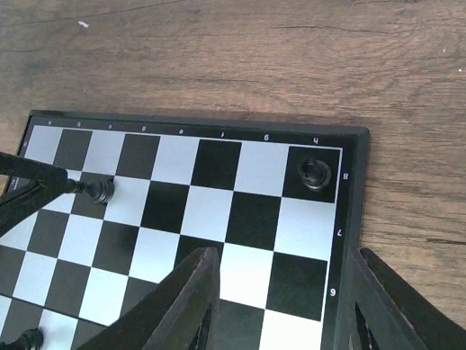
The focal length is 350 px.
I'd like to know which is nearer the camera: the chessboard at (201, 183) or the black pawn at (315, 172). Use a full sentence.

Of the chessboard at (201, 183) and the black pawn at (315, 172), the shallower in depth is the black pawn.

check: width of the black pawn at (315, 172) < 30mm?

Yes

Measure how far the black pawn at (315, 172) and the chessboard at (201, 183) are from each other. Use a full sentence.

The segment joining the black pawn at (315, 172) and the chessboard at (201, 183) has a length of 82mm.

